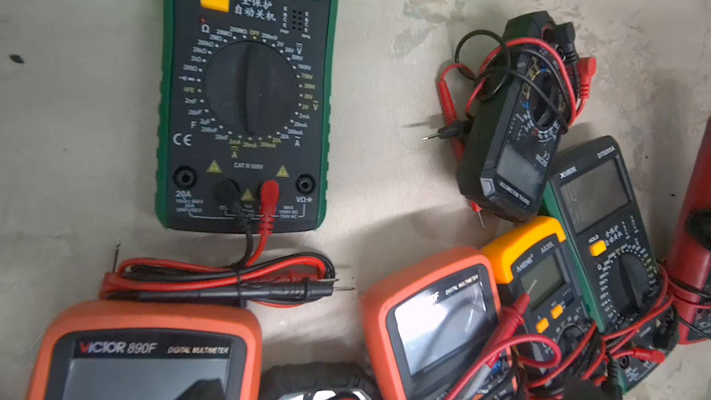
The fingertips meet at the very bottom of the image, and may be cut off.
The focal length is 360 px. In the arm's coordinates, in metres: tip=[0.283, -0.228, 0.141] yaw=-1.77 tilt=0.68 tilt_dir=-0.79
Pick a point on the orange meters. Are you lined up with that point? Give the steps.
Orange meters: at (431, 322)
Going straight down, the gripper lands at: (311, 307)
Error right in the picture ≈ 0.054 m
Error up in the picture ≈ -0.003 m
Picture right, in the arm's axes = (cos(yaw), sin(yaw)) = (cos(-1.77), sin(-1.77)) = (-0.198, -0.980)
Picture up, in the arm's axes = (-sin(yaw), cos(yaw)) = (0.980, -0.198)
Move = error right * picture right + error up * picture up = 0.054 * (-0.198, -0.980) + (-0.003) * (0.980, -0.198) = (-0.014, -0.052) m
Target = tip + move = (0.283, -0.228) + (-0.014, -0.052) = (0.269, -0.280) m
Distance to move = sqrt((-0.014)^2 + (-0.052)^2) = 0.054 m
Lined up (within 0.02 m)? 0.054 >= 0.02, so no
